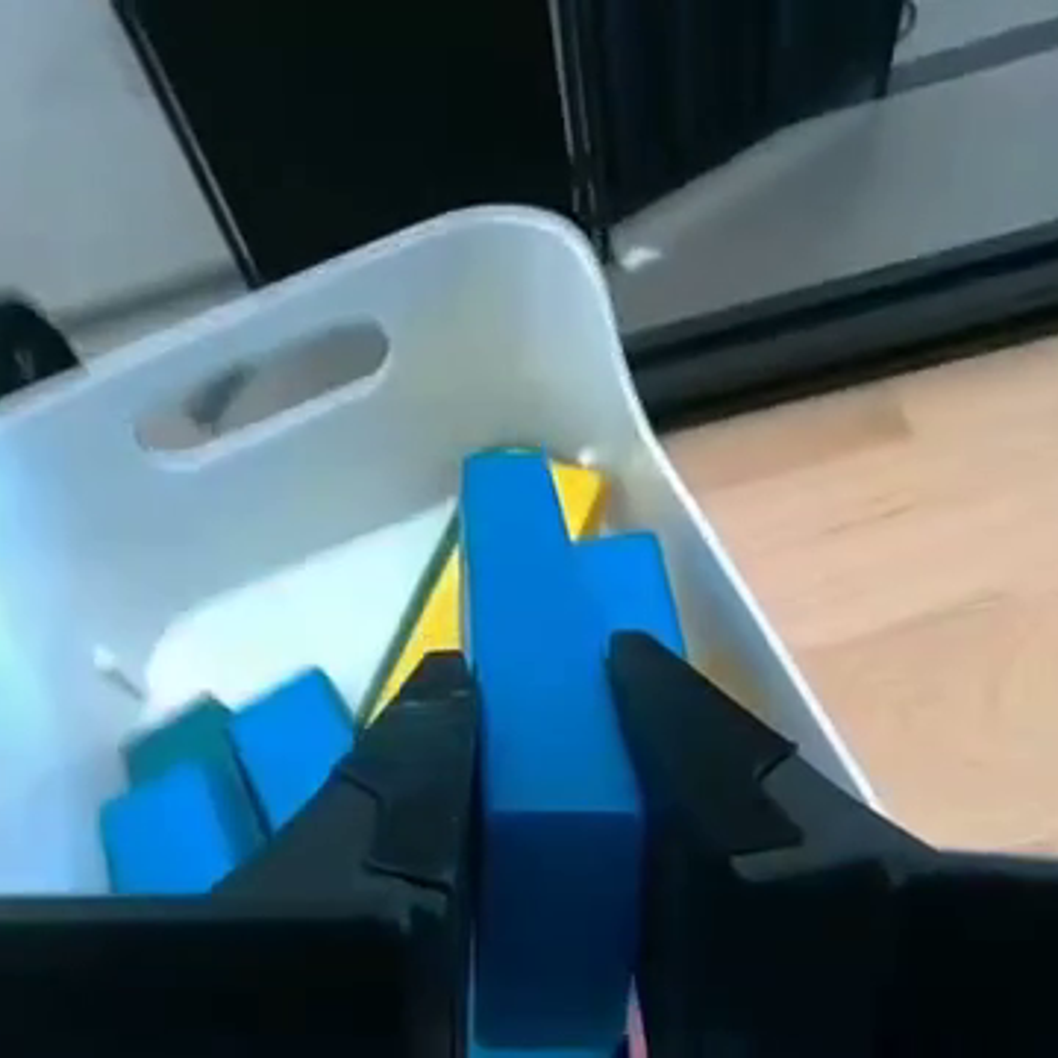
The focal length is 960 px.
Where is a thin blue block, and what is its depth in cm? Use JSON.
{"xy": [559, 868], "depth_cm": 7.9}
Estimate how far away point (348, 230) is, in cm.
138.8
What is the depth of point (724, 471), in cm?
23.9
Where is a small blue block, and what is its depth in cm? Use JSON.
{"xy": [292, 733], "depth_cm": 20.3}
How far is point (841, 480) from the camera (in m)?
0.230
